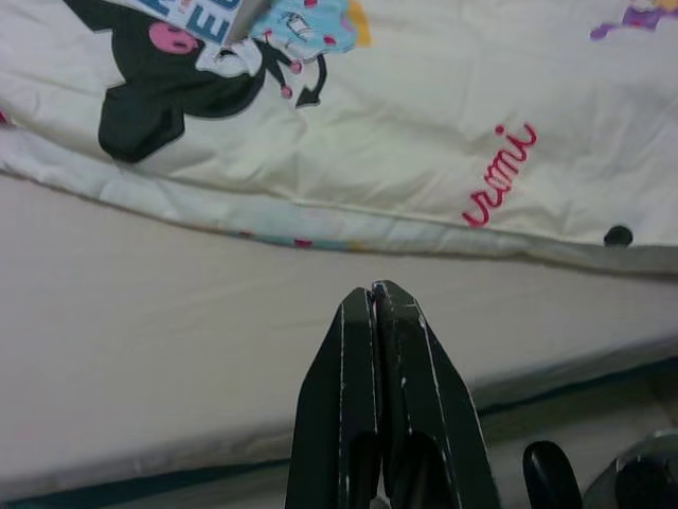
If I'm looking through this camera, how far away is the surface at column 634, row 287? (in mm) Just the number.
=> 368
What distance is the surface at column 417, row 286 from the camera at? (in mm) Just the number.
=> 348
the camera and the surface at column 344, row 205 more than 700 mm apart?
=> no
How far into the scene is the surface at column 307, row 281, counting from the camera? (in mm) Just the number.
=> 346
